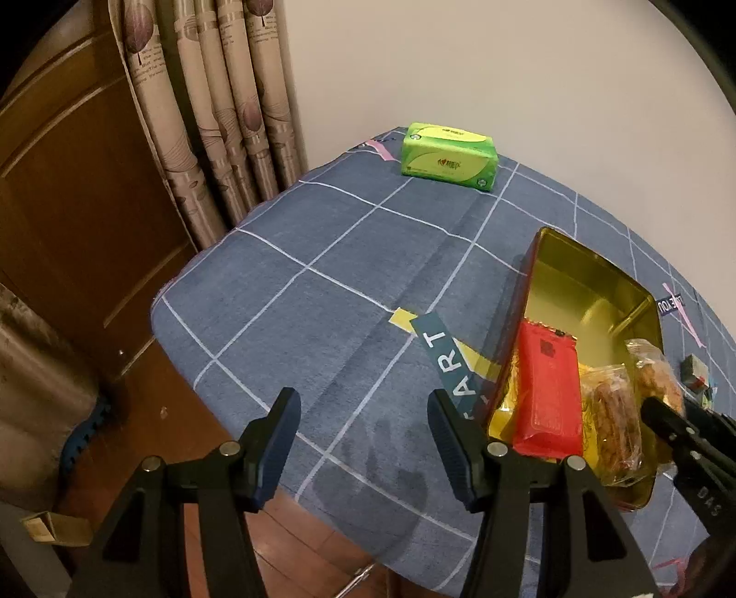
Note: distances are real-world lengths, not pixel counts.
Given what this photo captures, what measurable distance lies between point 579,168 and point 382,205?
39.2 cm

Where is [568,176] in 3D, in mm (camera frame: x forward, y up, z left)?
(372, 261, -380)

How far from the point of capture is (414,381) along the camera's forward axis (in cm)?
20.7

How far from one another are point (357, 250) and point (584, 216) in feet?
1.27

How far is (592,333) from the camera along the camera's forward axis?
22.4cm

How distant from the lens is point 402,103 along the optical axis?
1.558ft

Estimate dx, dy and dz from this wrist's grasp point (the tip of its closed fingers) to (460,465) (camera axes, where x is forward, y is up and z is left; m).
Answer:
(-0.058, -0.010, -0.029)

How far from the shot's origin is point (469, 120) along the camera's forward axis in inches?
16.61

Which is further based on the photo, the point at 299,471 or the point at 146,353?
the point at 146,353

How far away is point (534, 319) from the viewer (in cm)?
23.4

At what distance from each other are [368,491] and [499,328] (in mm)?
172

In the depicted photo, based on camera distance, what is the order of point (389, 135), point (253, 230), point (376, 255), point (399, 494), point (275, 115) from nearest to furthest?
point (399, 494), point (376, 255), point (253, 230), point (389, 135), point (275, 115)

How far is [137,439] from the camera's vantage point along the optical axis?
2.061 ft

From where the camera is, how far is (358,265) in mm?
274

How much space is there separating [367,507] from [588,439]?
0.17 meters

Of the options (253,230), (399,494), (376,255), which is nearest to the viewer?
(399,494)

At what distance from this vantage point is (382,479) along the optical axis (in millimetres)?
168

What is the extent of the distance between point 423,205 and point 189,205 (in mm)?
588

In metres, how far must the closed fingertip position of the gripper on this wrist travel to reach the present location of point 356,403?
0.07

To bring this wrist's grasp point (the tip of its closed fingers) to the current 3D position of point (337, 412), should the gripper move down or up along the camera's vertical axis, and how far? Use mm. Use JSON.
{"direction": "down", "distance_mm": 34}

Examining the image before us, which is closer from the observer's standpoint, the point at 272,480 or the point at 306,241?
the point at 272,480

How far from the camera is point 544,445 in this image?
5.02 inches

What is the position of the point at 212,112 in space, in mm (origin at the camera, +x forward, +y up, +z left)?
(461, 478, 352)

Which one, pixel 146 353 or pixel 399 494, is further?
pixel 146 353

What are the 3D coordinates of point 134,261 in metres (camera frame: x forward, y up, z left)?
(0.606, 0.159, 0.662)

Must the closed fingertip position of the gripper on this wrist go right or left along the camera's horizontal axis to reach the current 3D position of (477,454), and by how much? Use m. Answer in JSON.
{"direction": "right", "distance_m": 0.034}

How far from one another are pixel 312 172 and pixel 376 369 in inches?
12.77
